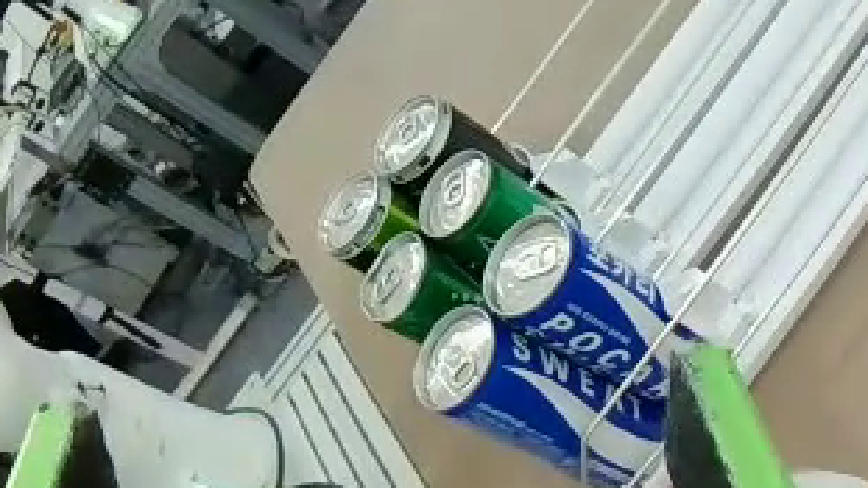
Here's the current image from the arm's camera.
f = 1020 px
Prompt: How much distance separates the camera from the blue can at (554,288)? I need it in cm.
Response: 43.1 cm

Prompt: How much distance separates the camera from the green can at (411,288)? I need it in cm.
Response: 50.8 cm

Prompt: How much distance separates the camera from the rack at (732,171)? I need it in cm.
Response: 57.4 cm

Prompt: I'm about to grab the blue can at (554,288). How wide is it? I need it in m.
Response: 0.048 m

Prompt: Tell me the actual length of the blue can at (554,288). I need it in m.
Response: 0.085 m

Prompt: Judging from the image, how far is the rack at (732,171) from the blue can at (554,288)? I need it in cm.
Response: 19.0 cm

